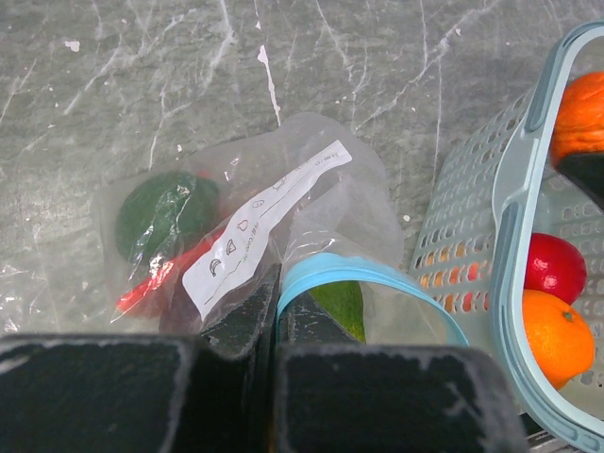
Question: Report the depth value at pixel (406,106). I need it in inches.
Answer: 16.6 in

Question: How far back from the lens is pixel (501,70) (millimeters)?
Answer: 473 mm

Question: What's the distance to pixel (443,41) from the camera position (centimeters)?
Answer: 45.7 cm

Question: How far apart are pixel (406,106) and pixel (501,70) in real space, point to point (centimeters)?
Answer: 16.2 cm

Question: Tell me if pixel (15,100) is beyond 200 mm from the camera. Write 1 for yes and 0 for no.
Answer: 1

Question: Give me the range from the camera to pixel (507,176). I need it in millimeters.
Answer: 247 mm

